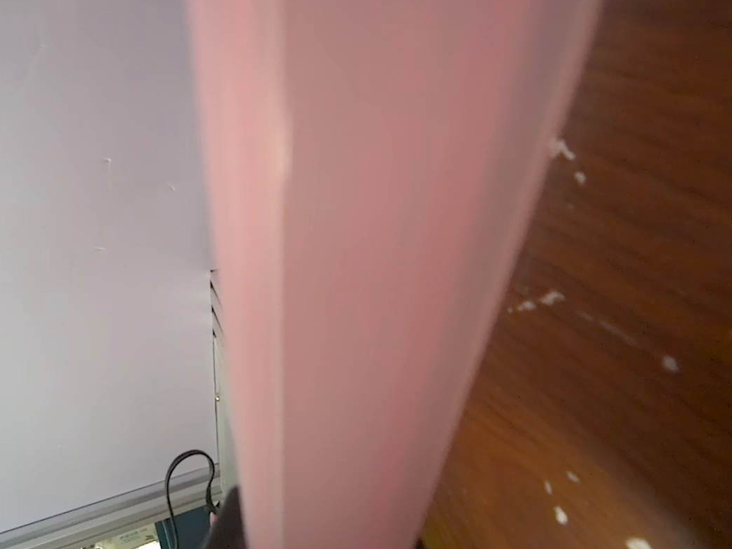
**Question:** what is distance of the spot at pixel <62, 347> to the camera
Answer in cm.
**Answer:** 44.2 cm

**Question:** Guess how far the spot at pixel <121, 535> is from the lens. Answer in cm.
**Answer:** 56.8 cm

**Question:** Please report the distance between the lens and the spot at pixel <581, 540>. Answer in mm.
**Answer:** 116 mm

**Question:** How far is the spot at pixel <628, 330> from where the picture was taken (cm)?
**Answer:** 9.8 cm

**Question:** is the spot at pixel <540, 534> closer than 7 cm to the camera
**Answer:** no

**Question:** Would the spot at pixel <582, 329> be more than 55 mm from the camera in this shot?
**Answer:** yes

